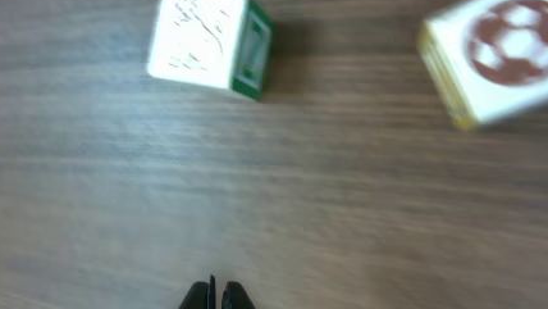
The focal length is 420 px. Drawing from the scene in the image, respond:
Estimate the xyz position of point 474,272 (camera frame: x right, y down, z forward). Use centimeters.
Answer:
(6.0, 3.6, 13.6)

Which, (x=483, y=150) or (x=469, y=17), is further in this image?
(x=483, y=150)

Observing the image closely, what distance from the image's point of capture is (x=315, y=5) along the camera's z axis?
5.90 inches

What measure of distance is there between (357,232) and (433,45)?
64 millimetres

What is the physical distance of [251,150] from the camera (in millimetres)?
156

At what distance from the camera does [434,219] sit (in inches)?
5.48

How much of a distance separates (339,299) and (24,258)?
0.485 ft

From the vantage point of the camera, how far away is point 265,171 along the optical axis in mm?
154

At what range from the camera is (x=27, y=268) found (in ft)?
0.610

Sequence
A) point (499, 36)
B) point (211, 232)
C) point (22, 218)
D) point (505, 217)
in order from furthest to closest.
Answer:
1. point (22, 218)
2. point (211, 232)
3. point (505, 217)
4. point (499, 36)

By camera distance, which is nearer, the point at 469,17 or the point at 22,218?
the point at 469,17

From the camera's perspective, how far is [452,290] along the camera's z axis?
138 mm

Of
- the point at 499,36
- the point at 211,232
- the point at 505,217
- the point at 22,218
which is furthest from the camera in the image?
the point at 22,218

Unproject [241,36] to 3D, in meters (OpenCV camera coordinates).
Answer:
(-0.010, -0.036, 0.127)

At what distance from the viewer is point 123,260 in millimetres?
171

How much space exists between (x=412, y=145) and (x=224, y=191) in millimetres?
68

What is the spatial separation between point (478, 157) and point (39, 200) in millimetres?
181

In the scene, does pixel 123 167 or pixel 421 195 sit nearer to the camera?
pixel 421 195

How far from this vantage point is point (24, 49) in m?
0.188

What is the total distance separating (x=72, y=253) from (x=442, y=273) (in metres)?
0.149

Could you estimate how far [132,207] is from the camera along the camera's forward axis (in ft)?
0.558

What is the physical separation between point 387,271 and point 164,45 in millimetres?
104

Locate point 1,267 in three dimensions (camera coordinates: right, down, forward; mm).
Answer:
(-136, 57, 191)
